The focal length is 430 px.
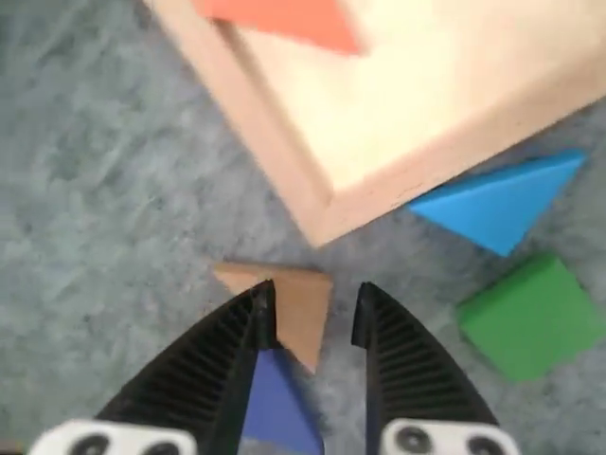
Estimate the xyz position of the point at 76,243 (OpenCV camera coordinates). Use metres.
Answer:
(-0.064, 0.006, 0.124)

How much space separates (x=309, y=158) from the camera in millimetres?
112

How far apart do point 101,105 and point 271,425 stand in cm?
11.1

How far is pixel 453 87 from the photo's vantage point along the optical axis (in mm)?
109

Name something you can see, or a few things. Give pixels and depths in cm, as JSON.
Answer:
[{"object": "tray", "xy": [276, 124], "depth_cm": 10.7}, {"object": "tan triangle", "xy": [301, 318], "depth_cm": 12.8}]

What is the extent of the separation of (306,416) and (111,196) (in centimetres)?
9.5

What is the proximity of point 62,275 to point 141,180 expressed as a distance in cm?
3.9

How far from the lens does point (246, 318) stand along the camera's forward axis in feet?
0.360

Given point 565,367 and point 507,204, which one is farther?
point 565,367

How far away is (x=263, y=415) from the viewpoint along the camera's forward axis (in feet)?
0.470

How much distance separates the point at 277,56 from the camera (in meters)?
0.103

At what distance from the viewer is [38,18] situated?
10.2cm

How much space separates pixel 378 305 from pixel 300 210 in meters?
0.032

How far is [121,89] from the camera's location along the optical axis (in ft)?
0.358

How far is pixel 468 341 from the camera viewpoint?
146 mm

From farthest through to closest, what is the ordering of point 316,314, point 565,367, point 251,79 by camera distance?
point 565,367, point 316,314, point 251,79

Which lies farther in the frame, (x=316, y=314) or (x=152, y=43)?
(x=316, y=314)

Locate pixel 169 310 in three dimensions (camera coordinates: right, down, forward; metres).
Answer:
(-0.040, 0.028, 0.135)
